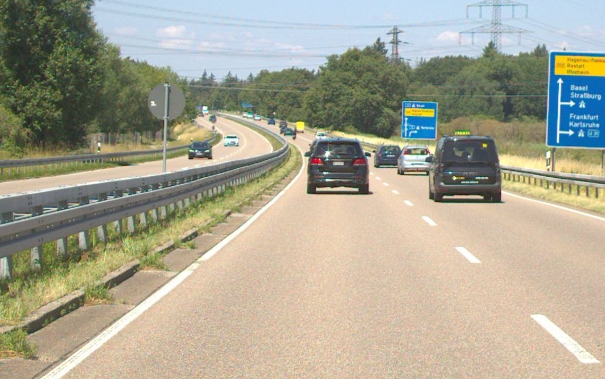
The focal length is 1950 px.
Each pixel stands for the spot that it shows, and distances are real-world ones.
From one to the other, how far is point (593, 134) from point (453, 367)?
58.4 m

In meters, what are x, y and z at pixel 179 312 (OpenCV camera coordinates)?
(-1.14, 1.13, 18.13)

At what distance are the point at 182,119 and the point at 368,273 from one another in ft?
53.9

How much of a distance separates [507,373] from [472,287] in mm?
8011

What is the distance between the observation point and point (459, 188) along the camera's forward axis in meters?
51.1

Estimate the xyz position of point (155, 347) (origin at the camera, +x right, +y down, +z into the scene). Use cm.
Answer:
(-112, 120, 1494)

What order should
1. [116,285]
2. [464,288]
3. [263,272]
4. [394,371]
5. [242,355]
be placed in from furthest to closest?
[263,272] > [464,288] > [116,285] > [242,355] > [394,371]

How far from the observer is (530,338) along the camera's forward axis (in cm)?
1571

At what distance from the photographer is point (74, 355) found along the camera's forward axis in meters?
14.5

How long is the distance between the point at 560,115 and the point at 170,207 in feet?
121

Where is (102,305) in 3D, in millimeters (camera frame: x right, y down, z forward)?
(-1914, 1104, 18732)

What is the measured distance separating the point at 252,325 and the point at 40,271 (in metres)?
4.76

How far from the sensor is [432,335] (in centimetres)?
1601

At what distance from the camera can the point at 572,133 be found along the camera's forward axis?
71.3m

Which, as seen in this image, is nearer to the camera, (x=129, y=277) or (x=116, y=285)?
(x=116, y=285)

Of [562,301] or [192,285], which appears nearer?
[562,301]

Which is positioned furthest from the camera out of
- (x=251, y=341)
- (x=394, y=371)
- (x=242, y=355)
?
(x=251, y=341)

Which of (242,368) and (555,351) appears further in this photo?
(555,351)

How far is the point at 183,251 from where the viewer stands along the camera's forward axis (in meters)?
27.2

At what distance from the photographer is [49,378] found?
509 inches

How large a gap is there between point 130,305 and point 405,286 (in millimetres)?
3680

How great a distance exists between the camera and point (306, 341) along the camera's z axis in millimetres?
15448

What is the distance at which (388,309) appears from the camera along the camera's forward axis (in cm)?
1836
